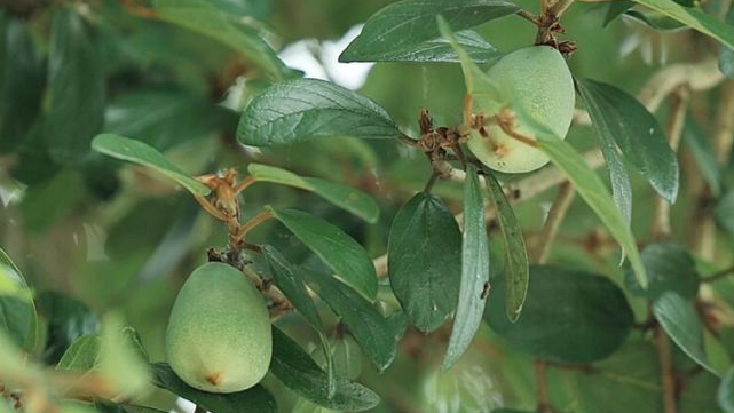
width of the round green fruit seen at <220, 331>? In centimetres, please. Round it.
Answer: 4 cm
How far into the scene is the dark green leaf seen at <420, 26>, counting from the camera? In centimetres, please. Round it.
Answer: 82 cm
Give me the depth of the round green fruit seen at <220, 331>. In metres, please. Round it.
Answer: 0.81 m
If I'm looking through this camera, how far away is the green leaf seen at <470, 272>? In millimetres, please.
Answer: 778 mm
